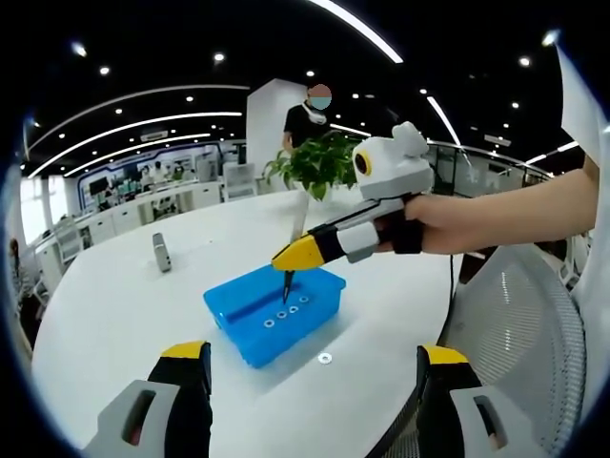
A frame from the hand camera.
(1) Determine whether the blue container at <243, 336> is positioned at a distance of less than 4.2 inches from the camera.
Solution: No.
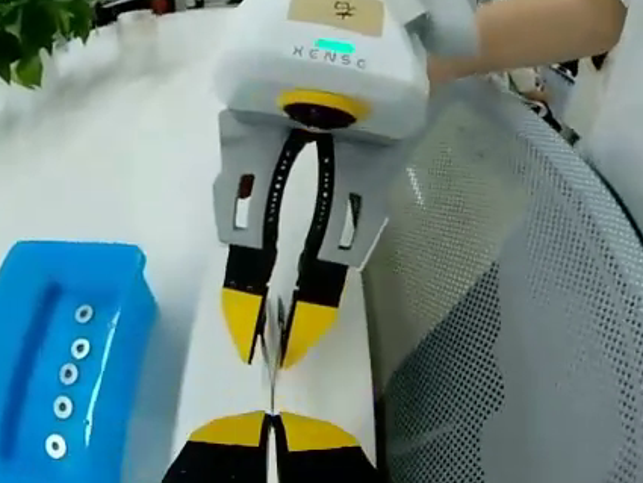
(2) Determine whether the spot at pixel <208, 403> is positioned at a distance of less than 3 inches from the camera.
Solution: No.
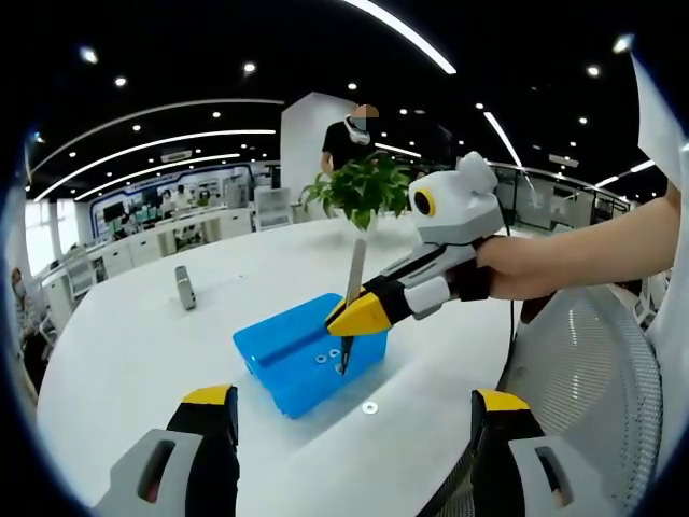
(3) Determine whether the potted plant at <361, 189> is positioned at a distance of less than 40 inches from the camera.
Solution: Yes.
